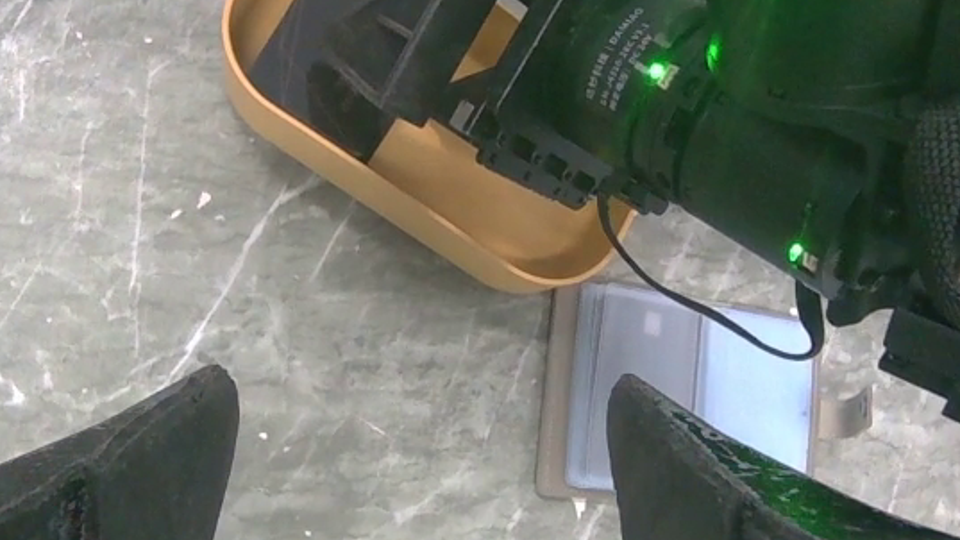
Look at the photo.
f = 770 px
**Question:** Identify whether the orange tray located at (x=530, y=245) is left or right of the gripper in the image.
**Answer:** right

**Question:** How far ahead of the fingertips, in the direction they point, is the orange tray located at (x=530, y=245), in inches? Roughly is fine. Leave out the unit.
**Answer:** 7

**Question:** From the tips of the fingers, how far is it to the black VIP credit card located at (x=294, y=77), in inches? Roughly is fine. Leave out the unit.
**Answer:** 8

